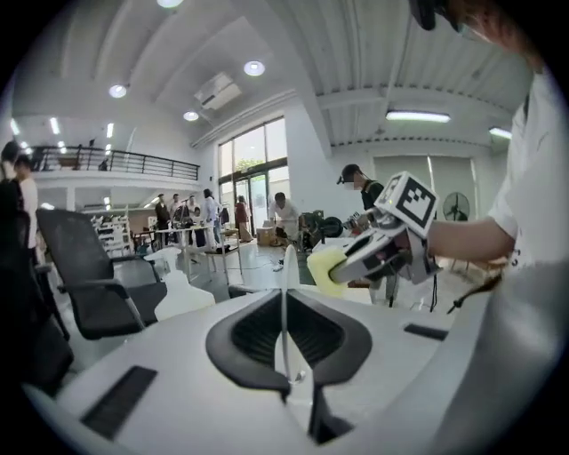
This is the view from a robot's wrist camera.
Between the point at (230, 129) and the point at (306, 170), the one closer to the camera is the point at (306, 170).
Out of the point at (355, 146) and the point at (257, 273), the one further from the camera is the point at (355, 146).
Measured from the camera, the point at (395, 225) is 0.15 m away.
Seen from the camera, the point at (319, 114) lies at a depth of 1.72 m.
